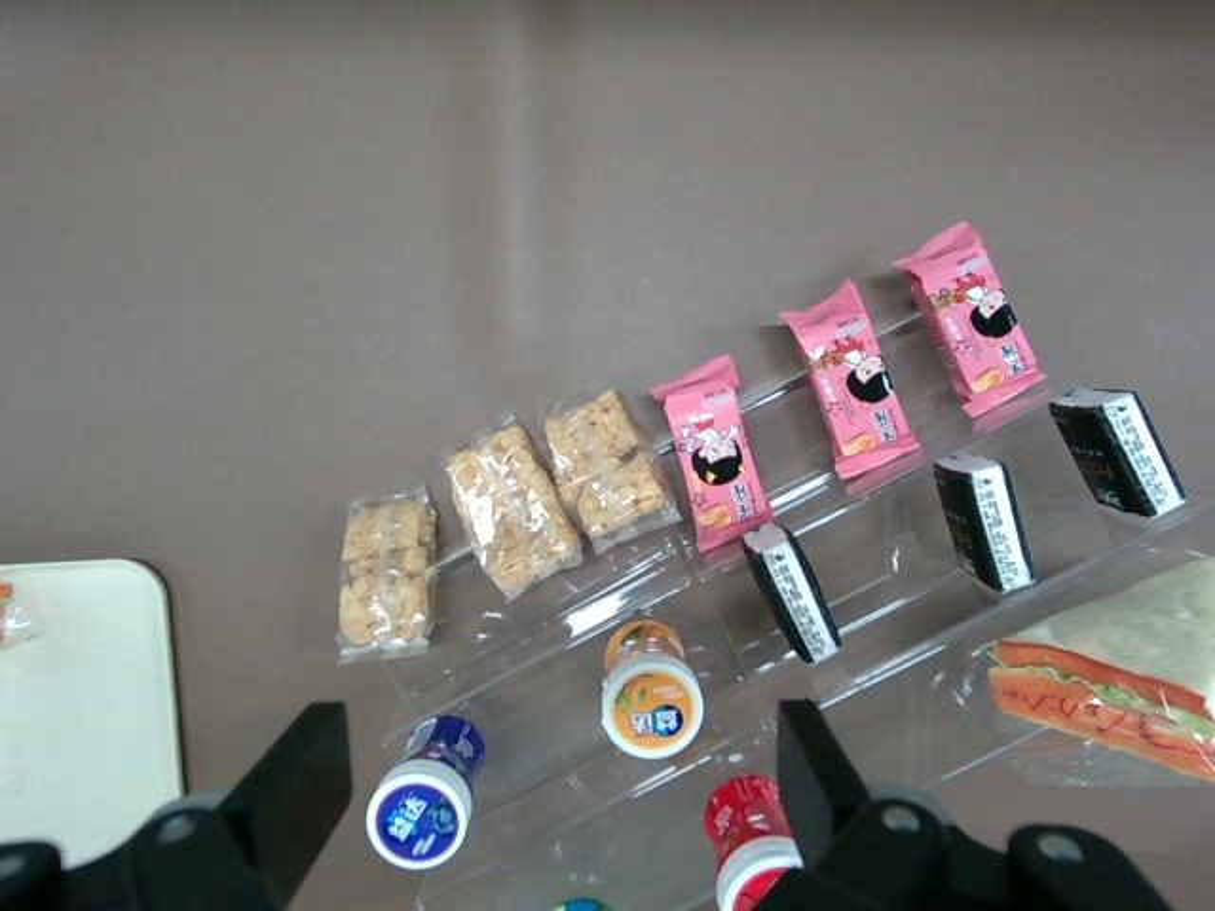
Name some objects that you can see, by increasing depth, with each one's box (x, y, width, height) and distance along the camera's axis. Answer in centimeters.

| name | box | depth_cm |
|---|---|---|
| sandwich | [989, 558, 226, 222] | 33.8 |
| white bottle orange lid | [602, 653, 102, 106] | 39.6 |
| white bottle blue lid | [366, 759, 107, 112] | 39.7 |
| black small box | [934, 454, 101, 138] | 41.8 |
| black small box | [742, 522, 99, 142] | 41.9 |
| black small box | [1048, 389, 139, 129] | 42.0 |
| pink snack package | [892, 222, 154, 196] | 48.9 |
| pink snack package | [780, 281, 139, 199] | 49.3 |
| pink snack package | [651, 355, 122, 197] | 49.6 |
| white tray | [0, 560, 182, 307] | 56.7 |

